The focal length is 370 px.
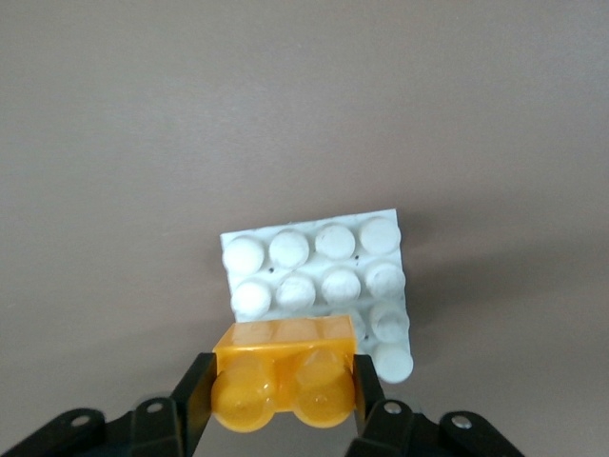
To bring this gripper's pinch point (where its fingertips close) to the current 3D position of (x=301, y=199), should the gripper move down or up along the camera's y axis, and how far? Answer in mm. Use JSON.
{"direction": "up", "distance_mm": 86}

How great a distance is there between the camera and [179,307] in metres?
0.276

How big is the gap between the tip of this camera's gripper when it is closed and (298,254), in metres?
0.096

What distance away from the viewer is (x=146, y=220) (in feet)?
0.867

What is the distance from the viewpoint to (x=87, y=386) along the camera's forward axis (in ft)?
0.933

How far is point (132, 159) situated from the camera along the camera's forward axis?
25.7 centimetres

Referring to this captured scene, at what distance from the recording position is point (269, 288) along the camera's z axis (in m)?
0.261

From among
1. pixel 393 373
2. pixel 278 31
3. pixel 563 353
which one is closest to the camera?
pixel 278 31

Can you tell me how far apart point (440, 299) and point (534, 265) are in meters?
0.076

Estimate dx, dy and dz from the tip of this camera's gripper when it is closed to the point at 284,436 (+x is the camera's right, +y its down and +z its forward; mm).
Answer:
(-8, 103, 133)

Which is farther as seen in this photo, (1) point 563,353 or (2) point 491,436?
(1) point 563,353

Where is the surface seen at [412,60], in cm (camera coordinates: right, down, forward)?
(7.2, -11.8, 25.1)

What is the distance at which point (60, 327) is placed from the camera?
0.276 m

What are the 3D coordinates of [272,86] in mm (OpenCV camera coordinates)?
(-24, -100, 251)

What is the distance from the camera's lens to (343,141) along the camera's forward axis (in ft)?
0.850

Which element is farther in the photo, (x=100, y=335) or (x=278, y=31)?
(x=100, y=335)

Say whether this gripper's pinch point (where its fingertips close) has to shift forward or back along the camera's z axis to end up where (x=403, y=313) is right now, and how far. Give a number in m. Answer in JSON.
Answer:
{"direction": "forward", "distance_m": 0.096}

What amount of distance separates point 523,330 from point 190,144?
289mm

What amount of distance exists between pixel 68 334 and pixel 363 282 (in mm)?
225

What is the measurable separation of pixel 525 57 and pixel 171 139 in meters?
0.252

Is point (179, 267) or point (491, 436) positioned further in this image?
point (179, 267)

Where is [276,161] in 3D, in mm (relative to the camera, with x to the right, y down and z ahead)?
(-22, -50, 260)

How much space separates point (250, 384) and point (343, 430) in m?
0.193

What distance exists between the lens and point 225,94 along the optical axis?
251 millimetres

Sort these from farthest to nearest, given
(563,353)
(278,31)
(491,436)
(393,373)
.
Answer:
1. (563,353)
2. (393,373)
3. (278,31)
4. (491,436)

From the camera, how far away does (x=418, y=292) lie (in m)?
0.280

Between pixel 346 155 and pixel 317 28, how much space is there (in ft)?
0.285
